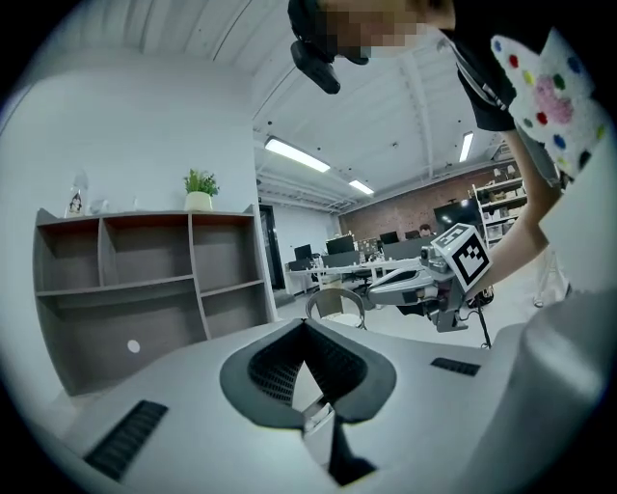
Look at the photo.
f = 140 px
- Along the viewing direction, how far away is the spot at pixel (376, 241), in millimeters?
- 2505 mm
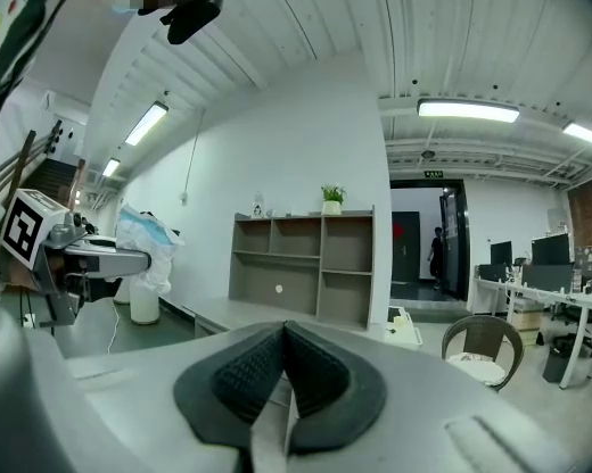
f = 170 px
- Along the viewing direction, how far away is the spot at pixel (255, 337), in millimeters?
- 87 mm
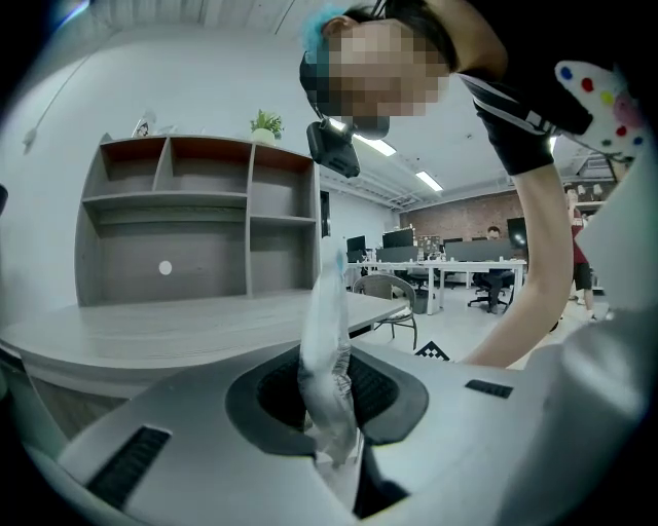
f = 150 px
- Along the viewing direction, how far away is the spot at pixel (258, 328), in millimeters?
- 247 mm
